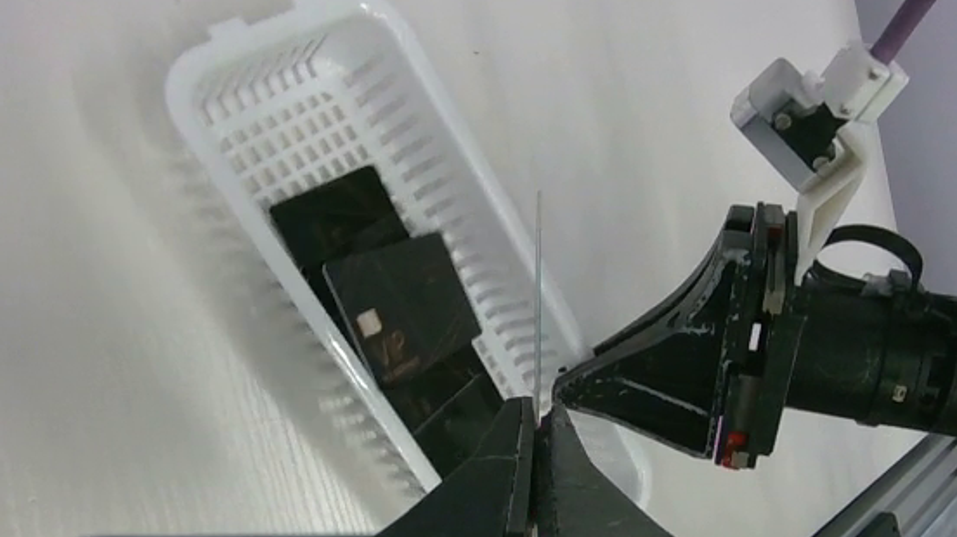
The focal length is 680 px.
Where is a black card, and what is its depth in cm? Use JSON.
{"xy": [399, 295], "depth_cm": 29.3}
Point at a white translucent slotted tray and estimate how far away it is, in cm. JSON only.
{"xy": [321, 90], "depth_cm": 29.1}
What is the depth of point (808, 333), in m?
0.260
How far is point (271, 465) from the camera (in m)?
0.267
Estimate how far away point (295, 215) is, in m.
0.276
